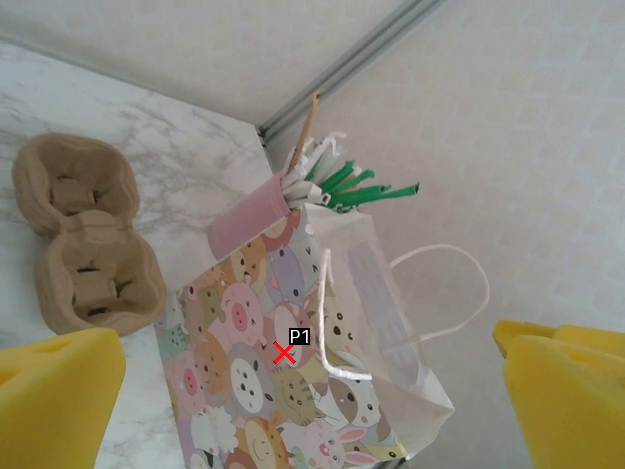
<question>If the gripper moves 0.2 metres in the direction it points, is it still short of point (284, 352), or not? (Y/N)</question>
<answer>N</answer>
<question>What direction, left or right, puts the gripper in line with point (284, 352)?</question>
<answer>left</answer>
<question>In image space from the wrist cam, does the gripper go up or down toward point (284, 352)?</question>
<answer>down</answer>
